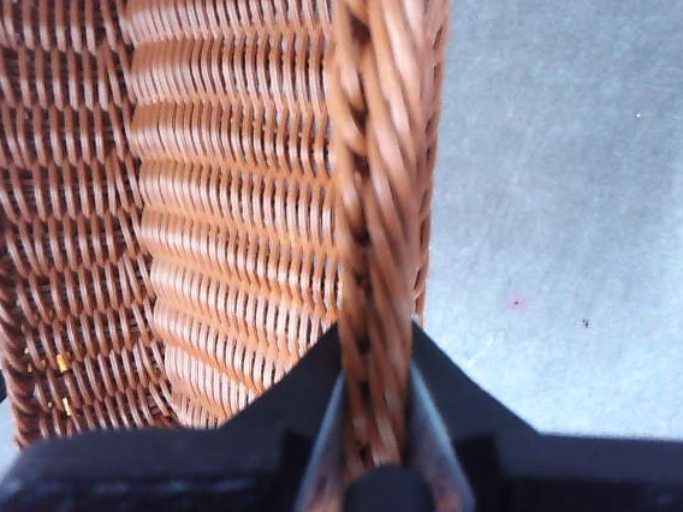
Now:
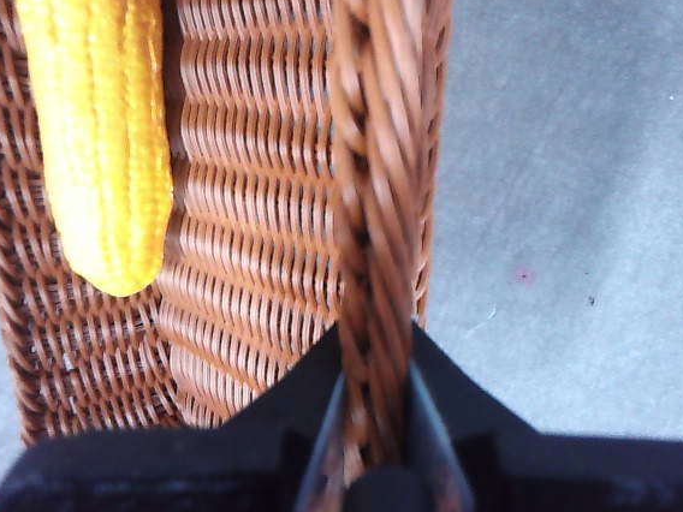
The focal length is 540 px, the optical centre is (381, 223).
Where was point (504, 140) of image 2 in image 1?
[481, 173]
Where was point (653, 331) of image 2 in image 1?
[653, 350]
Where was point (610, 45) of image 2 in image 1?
[570, 73]
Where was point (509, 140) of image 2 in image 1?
[485, 173]
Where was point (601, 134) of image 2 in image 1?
[573, 158]
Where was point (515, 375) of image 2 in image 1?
[519, 402]
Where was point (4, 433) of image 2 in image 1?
hidden
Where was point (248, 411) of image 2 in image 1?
on the gripper
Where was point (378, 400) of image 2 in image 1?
on the gripper
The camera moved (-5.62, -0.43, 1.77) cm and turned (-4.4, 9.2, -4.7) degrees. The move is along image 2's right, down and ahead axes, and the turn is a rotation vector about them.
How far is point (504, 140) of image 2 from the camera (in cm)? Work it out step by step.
In image 1: (481, 173)
Lens distortion: small
With the camera's turn undone = (481, 173) rotated by (4.4, -9.2, 4.7) degrees = (399, 137)
Parallax in x = 399 - 504 = -105 px
Pixels from centre = 399 - 381 = 18 px
Depth = (focal length * move right - pixels from centre * move ahead) / parallax = (540 * (-5.62) - 18 * 1.77) / (-105) = (-3034.8 - 31.86) / (-105) = -3066.66 / (-105) = 29.2 cm
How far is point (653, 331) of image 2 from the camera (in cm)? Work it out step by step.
In image 1: (653, 350)
Lens distortion: small
With the camera's turn undone = (653, 350) rotated by (4.4, -9.2, 4.7) degrees = (540, 317)
Parallax in x = 540 - 653 = -113 px
Pixels from centre = 540 - 381 = 159 px
Depth = (focal length * move right - pixels from centre * move ahead) / parallax = (540 * (-5.62) - 159 * 1.77) / (-113) = (-3034.8 - 281.43) / (-113) = -3316.23 / (-113) = 29.3 cm
